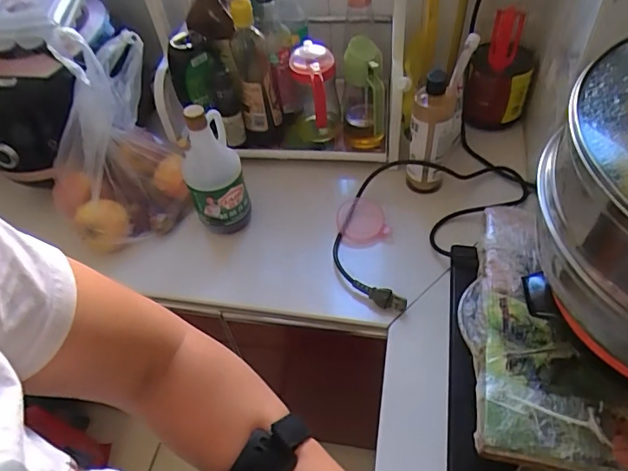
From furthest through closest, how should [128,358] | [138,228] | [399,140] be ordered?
1. [399,140]
2. [138,228]
3. [128,358]

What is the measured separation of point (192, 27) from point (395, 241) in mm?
528

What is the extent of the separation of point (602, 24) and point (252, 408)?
2.119 feet

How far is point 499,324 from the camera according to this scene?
1.789ft

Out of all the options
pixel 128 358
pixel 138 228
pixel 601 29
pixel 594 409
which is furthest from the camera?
pixel 138 228

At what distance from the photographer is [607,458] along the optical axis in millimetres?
448

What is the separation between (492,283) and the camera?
0.578m

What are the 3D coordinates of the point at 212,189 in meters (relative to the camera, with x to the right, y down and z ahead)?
(-0.150, -0.068, 0.718)

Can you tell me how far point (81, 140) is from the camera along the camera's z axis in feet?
2.452

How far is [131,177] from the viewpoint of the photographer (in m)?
0.794

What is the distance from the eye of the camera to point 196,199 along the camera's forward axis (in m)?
0.745

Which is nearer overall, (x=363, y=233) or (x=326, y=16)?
(x=363, y=233)

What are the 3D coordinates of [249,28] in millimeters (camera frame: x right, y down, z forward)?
(-108, -346, 807)

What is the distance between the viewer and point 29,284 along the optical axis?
0.260 m

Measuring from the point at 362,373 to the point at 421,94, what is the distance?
77.2cm

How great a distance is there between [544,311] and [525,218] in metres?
0.167

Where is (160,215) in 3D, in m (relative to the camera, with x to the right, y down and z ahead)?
(-0.249, -0.033, 0.788)

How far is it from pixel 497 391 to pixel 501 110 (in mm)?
563

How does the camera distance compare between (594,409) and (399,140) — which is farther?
(399,140)

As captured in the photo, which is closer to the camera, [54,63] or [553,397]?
[553,397]

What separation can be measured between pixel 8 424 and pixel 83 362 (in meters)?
0.090

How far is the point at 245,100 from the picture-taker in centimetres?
85.1

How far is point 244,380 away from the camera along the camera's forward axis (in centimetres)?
36.1
